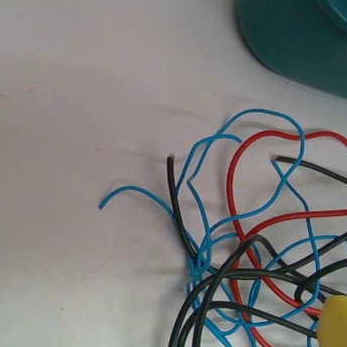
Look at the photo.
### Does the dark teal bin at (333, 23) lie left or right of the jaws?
right

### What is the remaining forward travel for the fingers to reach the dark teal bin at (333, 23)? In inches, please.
4.9 inches

